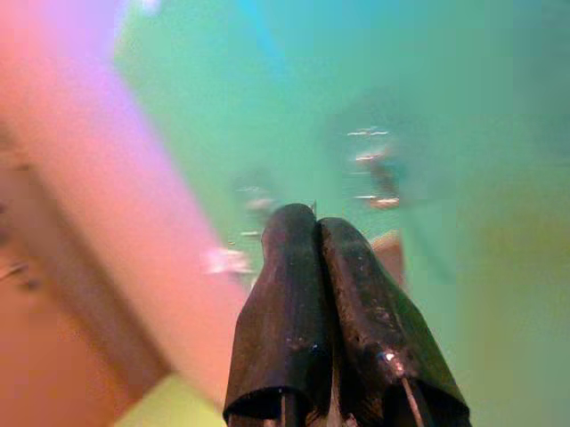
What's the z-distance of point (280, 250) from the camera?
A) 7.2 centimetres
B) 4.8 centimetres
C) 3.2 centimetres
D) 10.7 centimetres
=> A)
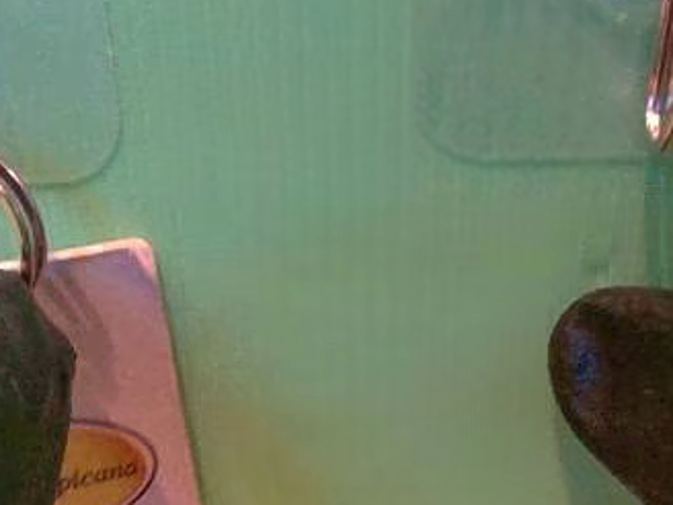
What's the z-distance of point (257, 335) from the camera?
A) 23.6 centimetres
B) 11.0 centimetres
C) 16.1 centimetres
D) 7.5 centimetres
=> B)
